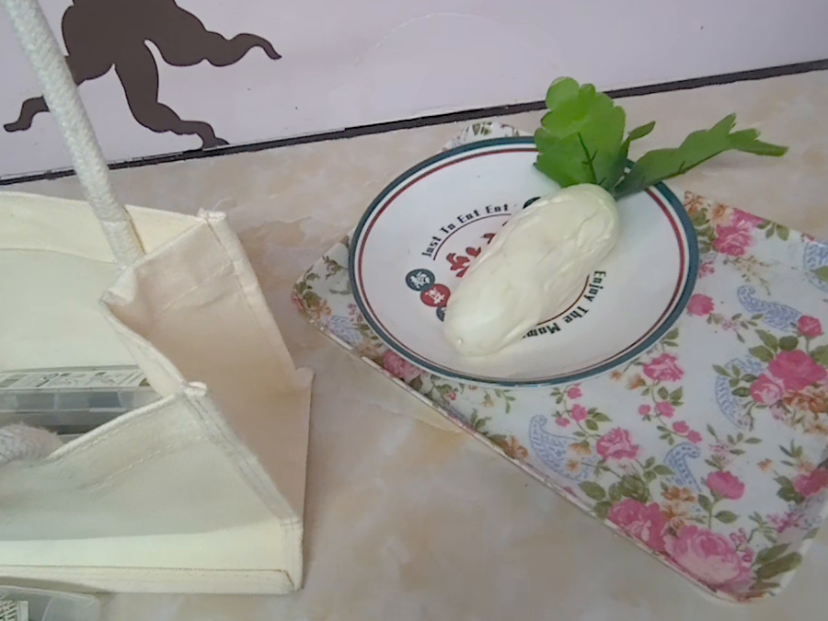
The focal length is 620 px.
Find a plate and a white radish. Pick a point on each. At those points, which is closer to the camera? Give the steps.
Plate: at (428, 224), depth ≈ 41.4 cm
White radish: at (526, 274), depth ≈ 32.5 cm
Compare the depths: 32.5 < 41.4
Closer to the camera: white radish
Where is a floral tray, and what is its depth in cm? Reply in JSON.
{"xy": [705, 447], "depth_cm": 31.0}
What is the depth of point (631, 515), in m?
0.30
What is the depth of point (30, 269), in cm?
29.7
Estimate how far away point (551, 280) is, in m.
0.33
